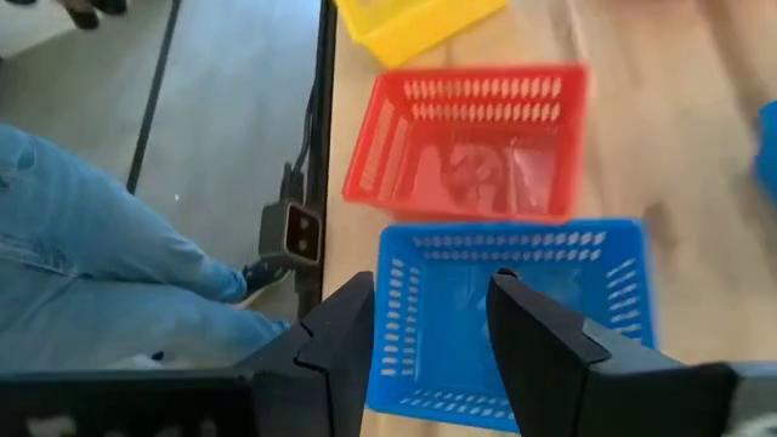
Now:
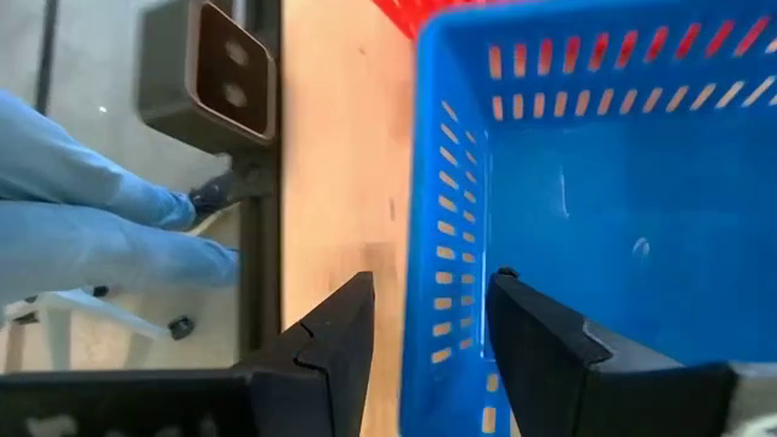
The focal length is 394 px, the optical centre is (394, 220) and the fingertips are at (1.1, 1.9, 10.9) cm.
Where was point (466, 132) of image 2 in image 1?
[411, 268]
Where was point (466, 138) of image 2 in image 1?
[409, 271]
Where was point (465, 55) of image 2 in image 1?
[405, 240]
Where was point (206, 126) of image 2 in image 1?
[289, 261]
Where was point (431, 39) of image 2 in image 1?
[388, 238]
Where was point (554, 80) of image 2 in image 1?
[452, 246]
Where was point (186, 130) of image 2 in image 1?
[279, 261]
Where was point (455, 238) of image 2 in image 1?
[400, 319]
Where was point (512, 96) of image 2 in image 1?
[435, 252]
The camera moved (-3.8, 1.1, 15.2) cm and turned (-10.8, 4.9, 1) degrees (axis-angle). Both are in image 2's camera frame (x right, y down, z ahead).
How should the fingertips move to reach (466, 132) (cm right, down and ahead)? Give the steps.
In image 1: (411, 268)
Lens distortion: small
Without the rotation = (411, 268) rotated by (10.8, -4.9, -1) degrees = (377, 193)
Disparity in x = 377 - 466 = -89 px
Pixels from centre = 377 - 394 = -17 px
Depth = (focal length · move right - pixels from centre · move ahead) / disparity = (394 · (-3.8) - (-17) · 15.2) / (-89) = (-1497.2 - (-258.4)) / (-89) = -1238.8 / (-89) = 13.9 cm
Right of the camera = (x - centre x) · depth / focal length = (466 - 394) · 13.9 / 394 = 2.5 cm
Down from the camera = (y - centre y) · depth / focal length = (132 - 220) · 13.9 / 394 = -3.1 cm
From the fingertips = (right, down, depth) - fingertips = (2.5, -3.1, 13.9) - (1.1, 1.9, 10.9) = (1.4, -5.0, 3.0) cm
Between the fingers? no
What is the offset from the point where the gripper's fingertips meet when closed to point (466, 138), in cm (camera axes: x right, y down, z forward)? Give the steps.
In image 1: (409, 271)
Lens distortion: small
Without the rotation = (409, 271) rotated by (10.8, -4.9, -1) degrees = (375, 196)
Disparity in x = 375 - 466 = -91 px
Pixels from centre = 375 - 394 = -19 px
Depth = (focal length · move right - pixels from centre · move ahead) / disparity = (394 · (-3.8) - (-19) · 15.2) / (-91) = (-1497.2 - (-288.8)) / (-91) = -1208.4 / (-91) = 13.3 cm
Right of the camera = (x - centre x) · depth / focal length = (466 - 394) · 13.3 / 394 = 2.4 cm
Down from the camera = (y - centre y) · depth / focal length = (138 - 220) · 13.3 / 394 = -2.8 cm
From the fingertips = (right, down, depth) - fingertips = (2.4, -2.8, 13.3) - (1.1, 1.9, 10.9) = (1.3, -4.7, 2.4) cm
Between the fingers? no
